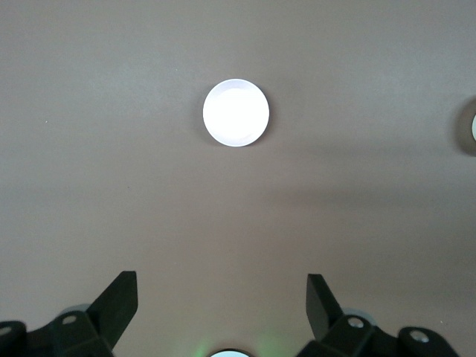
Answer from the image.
By how much should the gripper move forward to bring its tips level with the white bowl seen at (235, 107)? Measure in millimetres. No need to be exact.
Answer: 410 mm
In the wrist cam view, is the white bowl seen at (235, 107) up or down from where the gripper points, and by how much? Measure in millimetres. No need to be exact.
Answer: up by 171 mm
